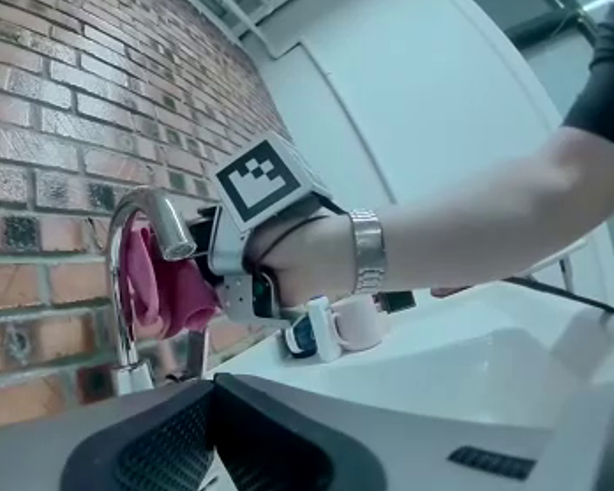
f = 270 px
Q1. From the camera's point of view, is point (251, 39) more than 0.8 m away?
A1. Yes.

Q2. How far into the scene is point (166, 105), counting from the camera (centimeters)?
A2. The camera is 52.7 cm from point (166, 105).

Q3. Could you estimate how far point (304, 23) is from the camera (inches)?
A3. Maybe 62.8 in.

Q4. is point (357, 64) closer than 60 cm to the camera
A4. No.

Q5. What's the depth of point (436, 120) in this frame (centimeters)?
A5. That's 141.4 cm.

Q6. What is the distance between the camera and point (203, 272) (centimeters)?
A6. I'd estimate 23.4 cm.

